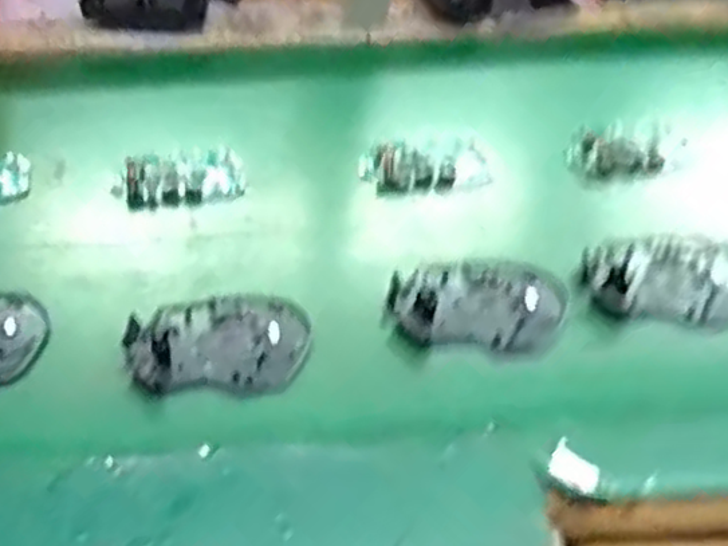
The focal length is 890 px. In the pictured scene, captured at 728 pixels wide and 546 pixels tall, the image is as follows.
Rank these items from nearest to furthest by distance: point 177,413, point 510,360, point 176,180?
1. point 177,413
2. point 510,360
3. point 176,180

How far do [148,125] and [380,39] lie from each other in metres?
0.222

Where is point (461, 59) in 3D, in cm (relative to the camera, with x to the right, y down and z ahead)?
(8.2, -18.8, 83.4)

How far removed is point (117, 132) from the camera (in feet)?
2.435

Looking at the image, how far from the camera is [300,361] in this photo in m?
0.559

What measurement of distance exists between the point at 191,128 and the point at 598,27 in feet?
1.231

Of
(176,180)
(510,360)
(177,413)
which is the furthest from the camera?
(176,180)

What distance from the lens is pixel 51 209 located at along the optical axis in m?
0.640

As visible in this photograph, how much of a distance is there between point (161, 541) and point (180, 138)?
0.401 m

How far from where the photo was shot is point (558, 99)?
834 millimetres

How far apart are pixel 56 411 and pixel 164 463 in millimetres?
76

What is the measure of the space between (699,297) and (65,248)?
43.7cm

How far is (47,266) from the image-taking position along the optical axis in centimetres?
60.0

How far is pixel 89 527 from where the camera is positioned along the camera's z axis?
0.458 metres

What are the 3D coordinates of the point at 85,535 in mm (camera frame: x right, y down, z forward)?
(-150, 142, 453)

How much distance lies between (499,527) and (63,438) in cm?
25.2

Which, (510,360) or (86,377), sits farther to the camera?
(510,360)

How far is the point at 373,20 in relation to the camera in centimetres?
80.9

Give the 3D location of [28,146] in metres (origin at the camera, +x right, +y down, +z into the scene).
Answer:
(-0.278, -0.106, 0.714)

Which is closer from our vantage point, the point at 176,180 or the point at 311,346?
the point at 311,346

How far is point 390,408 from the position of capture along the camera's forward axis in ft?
1.777

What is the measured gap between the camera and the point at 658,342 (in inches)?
24.19

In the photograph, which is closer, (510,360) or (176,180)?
(510,360)
